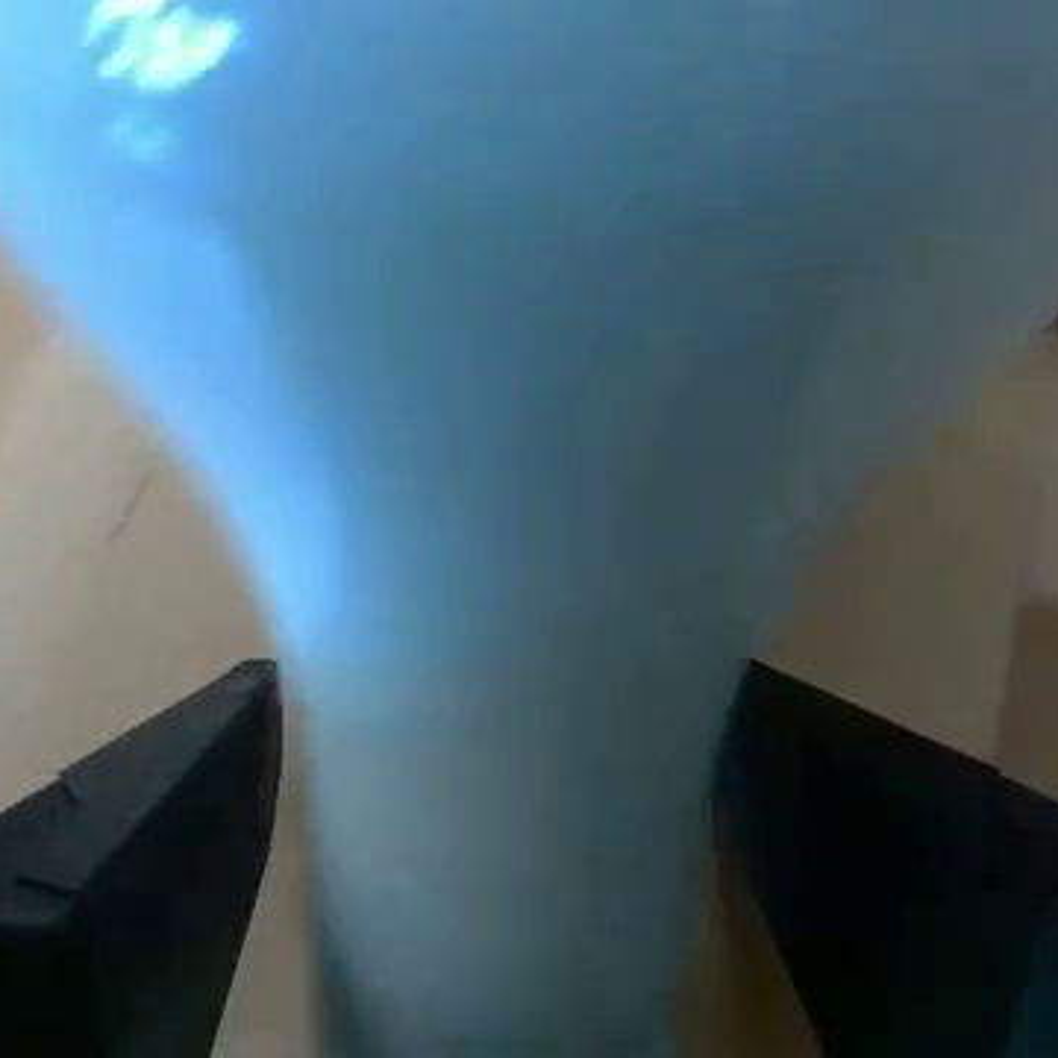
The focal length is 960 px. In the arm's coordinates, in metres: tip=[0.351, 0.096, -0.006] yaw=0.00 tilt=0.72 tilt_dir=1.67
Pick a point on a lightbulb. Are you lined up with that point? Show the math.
Lightbulb: pixel (595, 442)
Where the gripper would land if lowered vertically: (511, 702)
Offset right in the image ≈ 0.011 m
Offset up in the image ≈ 0.031 m
Image right, in the arm's axes = (cos(yaw), sin(yaw)) = (cos(0.00), sin(0.00)) = (1.000, 0.000)
Image up, in the arm's axes = (-sin(yaw), cos(yaw)) = (0.000, 1.000)
Move = offset right × image right + offset up × image up = 0.011 × (1.000, 0.000) + 0.031 × (0.000, 1.000) = (0.011, 0.031) m
Goal = tip + move = (0.351, 0.096) + (0.011, 0.031) = (0.362, 0.127) m
Length of the move = √(0.011² + 0.031²) = 0.033 m
Lined up (within 0.02 m)? 0.033 ≥ 0.02, so no
